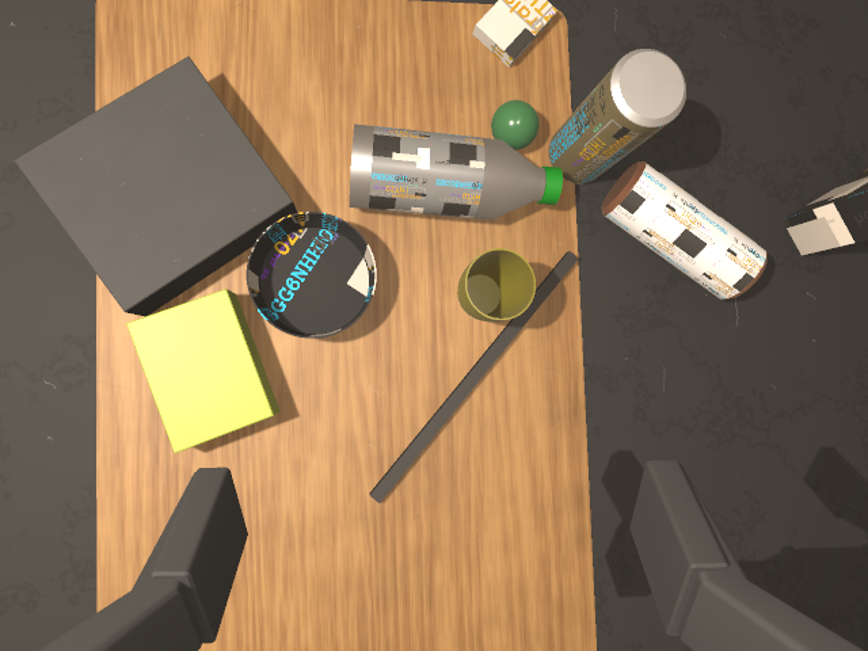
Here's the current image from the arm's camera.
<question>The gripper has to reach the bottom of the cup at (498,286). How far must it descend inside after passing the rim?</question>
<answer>3 in</answer>
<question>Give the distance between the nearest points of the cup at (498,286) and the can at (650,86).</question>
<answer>4 in</answer>
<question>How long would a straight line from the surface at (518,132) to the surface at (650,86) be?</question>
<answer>5 in</answer>
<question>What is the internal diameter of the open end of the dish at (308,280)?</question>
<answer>4 in</answer>
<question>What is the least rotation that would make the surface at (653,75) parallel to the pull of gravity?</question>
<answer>90 degrees</answer>
